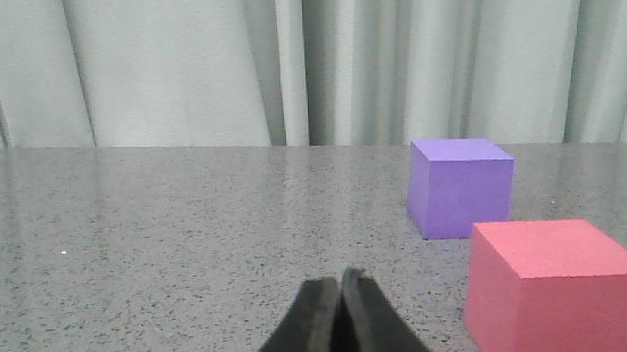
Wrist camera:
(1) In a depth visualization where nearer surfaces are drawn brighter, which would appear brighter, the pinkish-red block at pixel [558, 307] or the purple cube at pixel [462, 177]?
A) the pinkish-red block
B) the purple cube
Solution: A) the pinkish-red block
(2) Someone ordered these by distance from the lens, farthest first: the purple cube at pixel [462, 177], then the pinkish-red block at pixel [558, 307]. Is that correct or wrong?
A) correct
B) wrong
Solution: A) correct
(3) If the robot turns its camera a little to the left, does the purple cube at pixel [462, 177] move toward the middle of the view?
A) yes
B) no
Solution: B) no
